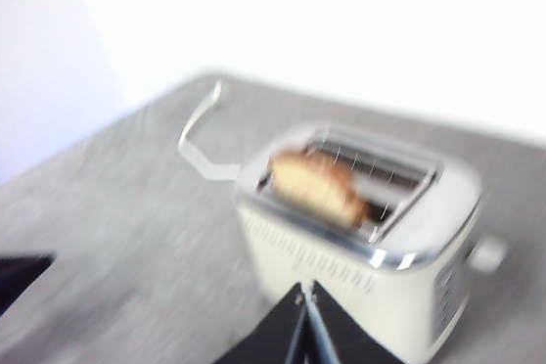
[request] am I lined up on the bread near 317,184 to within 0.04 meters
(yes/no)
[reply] no
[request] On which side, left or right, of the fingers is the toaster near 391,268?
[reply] I'd say right.
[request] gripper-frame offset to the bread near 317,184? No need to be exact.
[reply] Move 1 centimeter right, 6 centimeters down and 29 centimeters forward.
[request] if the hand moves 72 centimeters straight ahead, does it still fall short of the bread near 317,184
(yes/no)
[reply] no
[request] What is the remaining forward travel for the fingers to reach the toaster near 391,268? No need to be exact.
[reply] Roughly 23 centimeters ahead of the tips.
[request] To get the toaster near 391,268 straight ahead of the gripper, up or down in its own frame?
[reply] The gripper should go down.
